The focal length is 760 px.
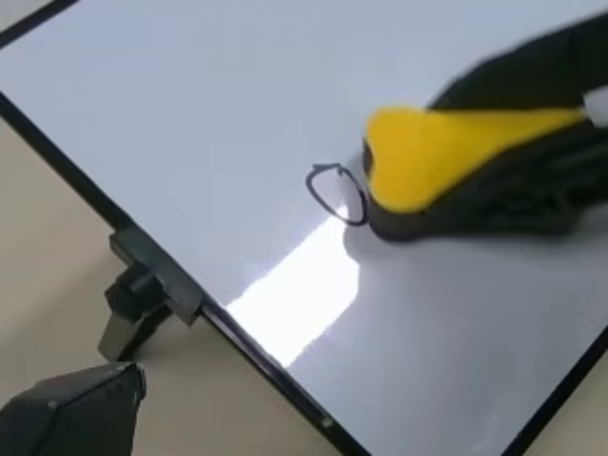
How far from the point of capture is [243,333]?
0.747 ft

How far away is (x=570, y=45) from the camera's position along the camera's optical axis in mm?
216

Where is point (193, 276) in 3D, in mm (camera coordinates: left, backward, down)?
(33, -232, 15)

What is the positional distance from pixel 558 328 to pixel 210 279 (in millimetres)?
114

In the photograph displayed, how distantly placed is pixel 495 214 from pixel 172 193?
0.099 metres

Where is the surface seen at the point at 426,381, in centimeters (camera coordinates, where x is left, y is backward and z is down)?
(-3.8, -23.2, 4.8)

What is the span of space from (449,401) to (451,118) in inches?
3.37

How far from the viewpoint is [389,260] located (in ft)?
0.801

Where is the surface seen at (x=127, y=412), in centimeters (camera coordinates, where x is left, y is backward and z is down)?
(2.3, -9.8, 2.4)

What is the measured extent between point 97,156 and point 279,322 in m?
0.077

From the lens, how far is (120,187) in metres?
0.239

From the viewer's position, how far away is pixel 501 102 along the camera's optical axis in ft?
0.735

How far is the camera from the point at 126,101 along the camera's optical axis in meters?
0.250

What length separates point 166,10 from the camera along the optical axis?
26.6 centimetres

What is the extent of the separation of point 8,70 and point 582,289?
0.651 feet

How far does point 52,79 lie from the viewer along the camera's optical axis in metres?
0.249

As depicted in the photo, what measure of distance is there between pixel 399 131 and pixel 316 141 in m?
0.041

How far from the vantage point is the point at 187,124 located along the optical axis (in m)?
0.251
